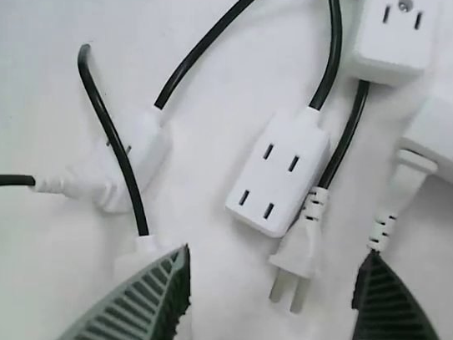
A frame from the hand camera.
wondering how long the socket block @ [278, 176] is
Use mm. The maximum extent of the socket block @ [278, 176] is roughly 53 mm.
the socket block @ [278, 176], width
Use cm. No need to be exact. Width-wise, the socket block @ [278, 176] comes in at 3 cm.
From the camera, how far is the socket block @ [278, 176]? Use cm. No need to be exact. In camera coordinates, the socket block @ [278, 176] has a depth of 15 cm.
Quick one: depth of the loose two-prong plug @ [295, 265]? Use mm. The loose two-prong plug @ [295, 265] is at a depth of 152 mm.
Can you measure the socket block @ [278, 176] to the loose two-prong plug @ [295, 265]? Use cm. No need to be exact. The actual distance between the socket block @ [278, 176] and the loose two-prong plug @ [295, 265] is close to 4 cm.
